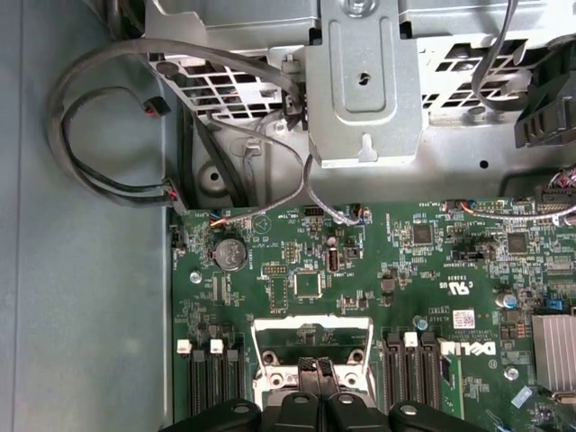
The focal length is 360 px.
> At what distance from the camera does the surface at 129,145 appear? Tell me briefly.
Around 18.8 cm.
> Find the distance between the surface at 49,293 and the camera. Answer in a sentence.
I'd say 12.8 cm.
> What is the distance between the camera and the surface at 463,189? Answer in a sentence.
I'd estimate 23.9 cm.
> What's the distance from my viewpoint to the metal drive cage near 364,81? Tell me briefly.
Close to 15.2 cm.
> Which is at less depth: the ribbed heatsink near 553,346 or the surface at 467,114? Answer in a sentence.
I'd say the ribbed heatsink near 553,346.
